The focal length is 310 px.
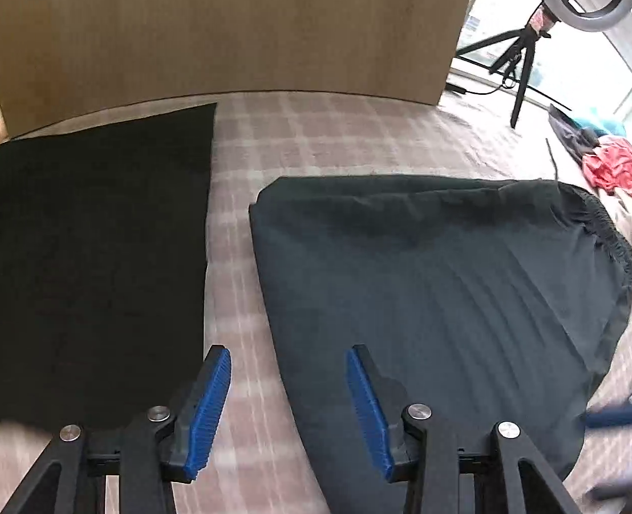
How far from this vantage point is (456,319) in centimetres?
20.4

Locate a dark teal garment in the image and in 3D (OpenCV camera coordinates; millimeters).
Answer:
(446, 292), at (96, 25, 213)

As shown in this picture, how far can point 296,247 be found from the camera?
203 mm

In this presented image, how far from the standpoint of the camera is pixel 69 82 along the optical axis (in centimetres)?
23.0

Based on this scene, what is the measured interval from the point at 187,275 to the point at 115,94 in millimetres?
259

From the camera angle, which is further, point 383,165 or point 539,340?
point 383,165

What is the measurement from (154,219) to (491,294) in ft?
0.87

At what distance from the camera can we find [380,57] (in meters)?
0.30

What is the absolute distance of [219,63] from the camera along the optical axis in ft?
0.91

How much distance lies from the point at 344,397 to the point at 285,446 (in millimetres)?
46

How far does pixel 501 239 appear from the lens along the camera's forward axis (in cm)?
25.2

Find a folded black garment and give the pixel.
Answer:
(82, 257)

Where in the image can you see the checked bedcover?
(345,130)

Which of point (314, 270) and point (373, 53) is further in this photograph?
point (373, 53)

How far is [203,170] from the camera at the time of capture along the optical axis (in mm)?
233

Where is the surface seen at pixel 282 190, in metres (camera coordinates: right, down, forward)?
(-0.023, -0.048, 0.219)

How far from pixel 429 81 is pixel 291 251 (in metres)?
0.30

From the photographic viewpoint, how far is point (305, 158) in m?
0.26

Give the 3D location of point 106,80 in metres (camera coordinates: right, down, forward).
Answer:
(-0.230, -0.203, 0.250)
